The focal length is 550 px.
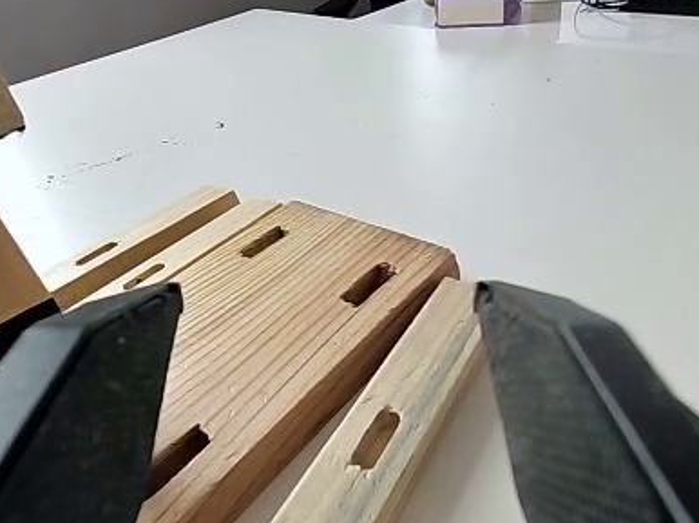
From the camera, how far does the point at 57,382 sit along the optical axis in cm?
6.4

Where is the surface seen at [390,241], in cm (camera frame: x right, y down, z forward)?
(2.2, -1.1, 29.4)

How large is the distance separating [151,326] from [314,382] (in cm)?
13.3

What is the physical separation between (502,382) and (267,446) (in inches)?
5.18

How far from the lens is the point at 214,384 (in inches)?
8.91

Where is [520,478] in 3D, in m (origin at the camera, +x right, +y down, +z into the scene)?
(0.026, 0.033, 0.084)

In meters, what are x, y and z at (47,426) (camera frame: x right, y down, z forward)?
(-0.033, 0.018, 0.061)

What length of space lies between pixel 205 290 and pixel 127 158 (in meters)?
0.295

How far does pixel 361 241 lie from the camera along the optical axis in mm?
299

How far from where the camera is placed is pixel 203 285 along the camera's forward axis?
288 mm

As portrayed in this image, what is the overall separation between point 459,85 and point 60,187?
38.1 cm

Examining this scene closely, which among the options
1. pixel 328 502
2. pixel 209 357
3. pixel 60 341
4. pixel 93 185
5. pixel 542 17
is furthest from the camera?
pixel 542 17

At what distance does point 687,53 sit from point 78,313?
0.579 m

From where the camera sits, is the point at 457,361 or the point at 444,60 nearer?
the point at 457,361

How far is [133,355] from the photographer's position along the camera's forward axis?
3.24 inches

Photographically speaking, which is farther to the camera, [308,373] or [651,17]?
[651,17]

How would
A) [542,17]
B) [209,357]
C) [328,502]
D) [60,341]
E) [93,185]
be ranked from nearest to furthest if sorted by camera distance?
1. [60,341]
2. [328,502]
3. [209,357]
4. [93,185]
5. [542,17]

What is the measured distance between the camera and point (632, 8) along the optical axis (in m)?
0.628

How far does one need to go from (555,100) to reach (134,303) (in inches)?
18.09

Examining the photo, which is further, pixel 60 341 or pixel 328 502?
pixel 328 502

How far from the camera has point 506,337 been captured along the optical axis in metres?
0.087

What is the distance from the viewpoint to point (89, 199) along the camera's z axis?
18.09 inches

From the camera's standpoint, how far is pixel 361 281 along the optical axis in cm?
27.2
